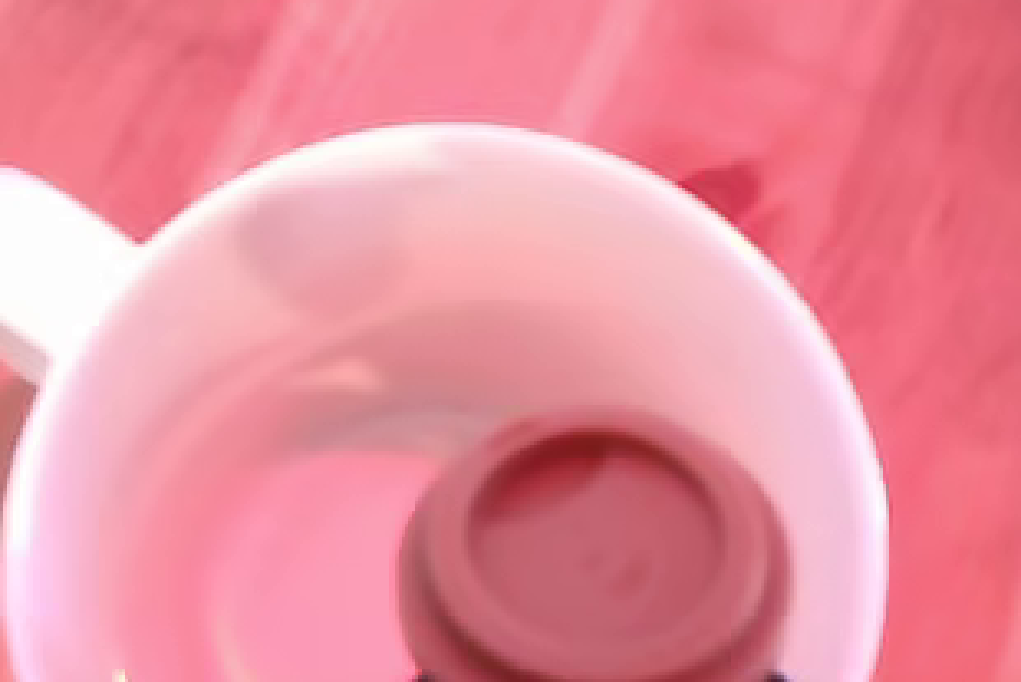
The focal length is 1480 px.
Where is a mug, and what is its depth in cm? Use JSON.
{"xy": [261, 377], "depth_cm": 17.4}
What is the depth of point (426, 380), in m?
0.201
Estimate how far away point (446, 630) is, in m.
0.099
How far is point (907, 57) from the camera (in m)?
0.247
